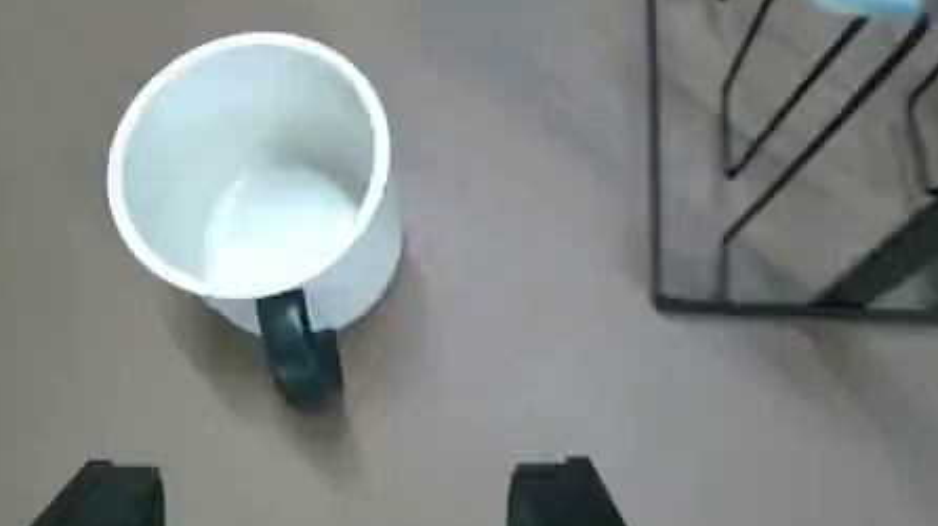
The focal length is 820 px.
Move the handle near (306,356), not the camera: which way, horizontally, gets it centred in the image?
=> right
From the handle, is the white cup down or up in the frame?
=> up
camera fixed. does the white cup move left or right to get centred horizontally?
=> right
Can you tell me if the white cup is too wide for a gripper that opens to 0.25 m? Reply YES or NO.
=> NO
